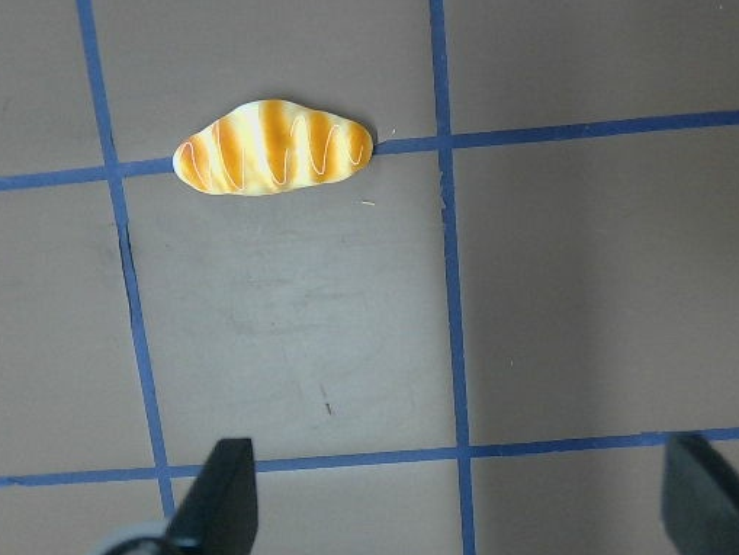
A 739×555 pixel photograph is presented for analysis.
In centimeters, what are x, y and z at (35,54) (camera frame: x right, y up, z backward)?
(-23.4, 15.7, -49.3)

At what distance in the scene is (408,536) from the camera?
554mm

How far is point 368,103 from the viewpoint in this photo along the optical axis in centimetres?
48.2

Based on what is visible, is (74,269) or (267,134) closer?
(267,134)

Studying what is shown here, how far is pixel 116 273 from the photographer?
0.524m

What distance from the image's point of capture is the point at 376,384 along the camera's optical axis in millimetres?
528

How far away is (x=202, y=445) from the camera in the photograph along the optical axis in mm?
550

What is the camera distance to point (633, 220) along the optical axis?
0.485 m

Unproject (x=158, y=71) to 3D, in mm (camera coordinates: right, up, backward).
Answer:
(-148, 144, -489)

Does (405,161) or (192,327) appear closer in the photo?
(405,161)

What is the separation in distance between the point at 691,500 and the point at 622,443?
16.91 inches

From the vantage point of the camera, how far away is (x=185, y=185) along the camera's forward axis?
505 mm

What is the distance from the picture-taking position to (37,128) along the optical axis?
50.4 centimetres

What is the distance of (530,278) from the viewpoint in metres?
0.500

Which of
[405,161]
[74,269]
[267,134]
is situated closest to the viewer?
[267,134]

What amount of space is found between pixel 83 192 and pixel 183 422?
0.191 meters

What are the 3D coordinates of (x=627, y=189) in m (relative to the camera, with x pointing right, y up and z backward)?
(0.186, 0.063, -0.480)

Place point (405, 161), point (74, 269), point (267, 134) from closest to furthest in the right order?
1. point (267, 134)
2. point (405, 161)
3. point (74, 269)

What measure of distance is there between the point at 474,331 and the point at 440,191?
110mm

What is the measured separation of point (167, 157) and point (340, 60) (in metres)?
0.143

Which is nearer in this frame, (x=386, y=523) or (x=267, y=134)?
(x=267, y=134)

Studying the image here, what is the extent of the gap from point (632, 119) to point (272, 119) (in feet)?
0.819

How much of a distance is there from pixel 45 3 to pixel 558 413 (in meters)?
0.475
